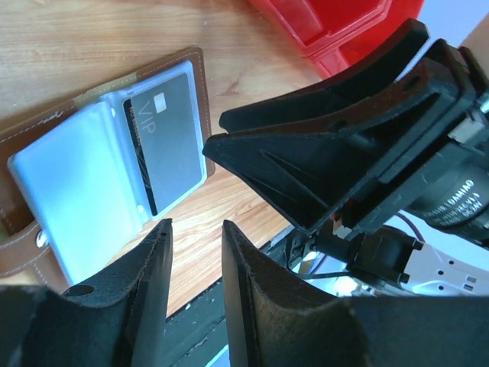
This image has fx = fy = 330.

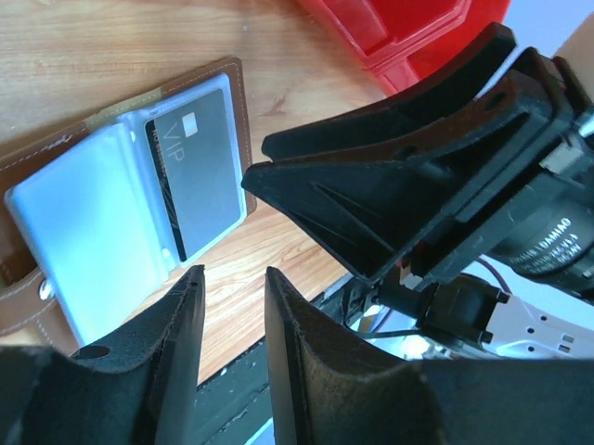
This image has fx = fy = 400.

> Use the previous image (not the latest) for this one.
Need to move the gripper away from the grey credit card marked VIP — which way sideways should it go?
right
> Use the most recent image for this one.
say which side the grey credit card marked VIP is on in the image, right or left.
left
